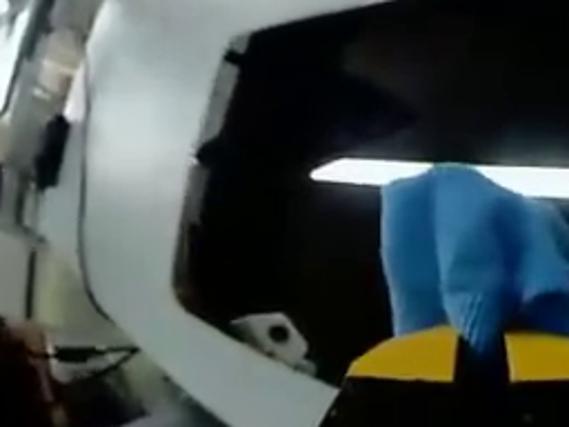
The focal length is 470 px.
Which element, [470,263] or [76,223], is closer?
[470,263]

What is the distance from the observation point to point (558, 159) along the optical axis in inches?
4.59

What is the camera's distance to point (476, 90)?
0.142 metres

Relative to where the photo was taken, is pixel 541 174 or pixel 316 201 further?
pixel 316 201

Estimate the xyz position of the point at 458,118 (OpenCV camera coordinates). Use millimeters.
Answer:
(58, -31, 146)

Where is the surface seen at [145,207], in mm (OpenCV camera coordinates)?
(-103, 0, 334)

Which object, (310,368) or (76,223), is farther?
(76,223)

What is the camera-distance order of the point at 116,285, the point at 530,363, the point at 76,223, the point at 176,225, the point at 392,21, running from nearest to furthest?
the point at 530,363
the point at 392,21
the point at 176,225
the point at 116,285
the point at 76,223

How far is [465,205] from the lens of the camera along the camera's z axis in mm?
110

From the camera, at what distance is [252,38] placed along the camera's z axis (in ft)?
0.851

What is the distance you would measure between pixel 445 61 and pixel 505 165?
0.048m

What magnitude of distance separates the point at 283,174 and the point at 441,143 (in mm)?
81

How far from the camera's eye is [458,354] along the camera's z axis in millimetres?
94

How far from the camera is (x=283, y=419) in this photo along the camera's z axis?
0.195m

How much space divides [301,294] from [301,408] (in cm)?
4.9

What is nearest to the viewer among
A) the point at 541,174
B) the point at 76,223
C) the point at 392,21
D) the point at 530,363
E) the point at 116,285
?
the point at 530,363

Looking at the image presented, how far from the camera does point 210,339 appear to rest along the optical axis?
0.800ft

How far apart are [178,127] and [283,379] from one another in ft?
0.609

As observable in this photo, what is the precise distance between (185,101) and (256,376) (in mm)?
191

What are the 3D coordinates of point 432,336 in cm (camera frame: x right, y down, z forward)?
(3.2, 2.9, 10.2)

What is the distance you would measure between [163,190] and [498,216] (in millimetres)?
250

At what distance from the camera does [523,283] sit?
0.319 feet

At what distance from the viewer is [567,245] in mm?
103
